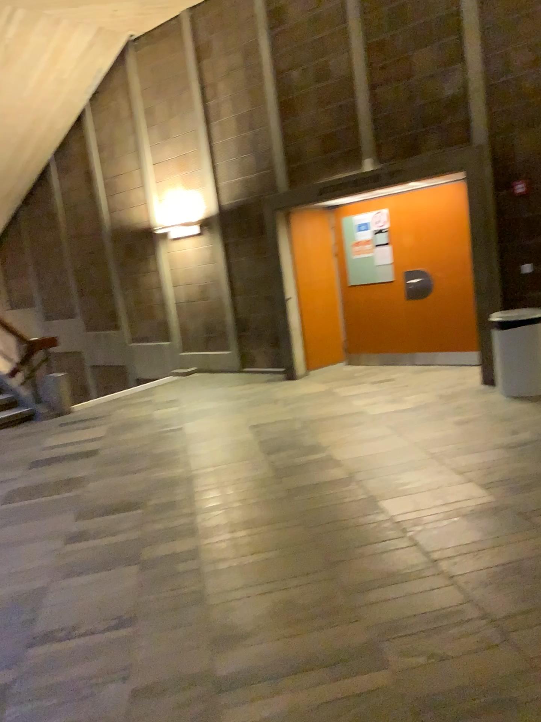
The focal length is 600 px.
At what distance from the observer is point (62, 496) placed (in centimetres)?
425

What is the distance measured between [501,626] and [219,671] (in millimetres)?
1064

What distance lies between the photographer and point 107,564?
3154mm

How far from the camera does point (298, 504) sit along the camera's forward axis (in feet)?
11.8

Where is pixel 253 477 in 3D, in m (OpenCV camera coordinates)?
(-0.11, 0.86, 4.17)

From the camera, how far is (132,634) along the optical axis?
8.16ft

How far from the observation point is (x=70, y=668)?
2.31 metres

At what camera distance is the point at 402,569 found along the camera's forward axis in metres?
2.73

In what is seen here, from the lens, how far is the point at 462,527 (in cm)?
306

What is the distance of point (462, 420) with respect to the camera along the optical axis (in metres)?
4.88

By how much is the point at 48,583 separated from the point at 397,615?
175 centimetres

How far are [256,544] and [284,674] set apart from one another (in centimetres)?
104

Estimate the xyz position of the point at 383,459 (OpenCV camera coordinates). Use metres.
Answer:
(0.80, 0.75, 4.20)

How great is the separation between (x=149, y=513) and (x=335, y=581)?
1.49 m

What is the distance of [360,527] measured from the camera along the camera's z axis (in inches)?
126

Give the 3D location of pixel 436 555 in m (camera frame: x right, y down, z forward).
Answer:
(0.79, 0.95, 2.81)
